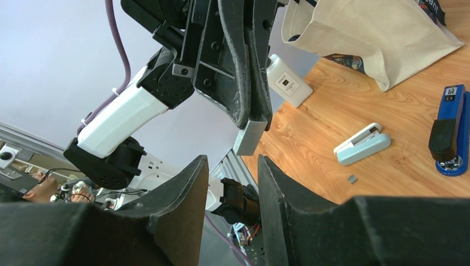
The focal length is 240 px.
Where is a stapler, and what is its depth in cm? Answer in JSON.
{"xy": [449, 139], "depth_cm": 33.8}
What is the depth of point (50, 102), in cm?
64.4
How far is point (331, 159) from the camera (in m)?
0.548
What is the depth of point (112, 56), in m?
0.638
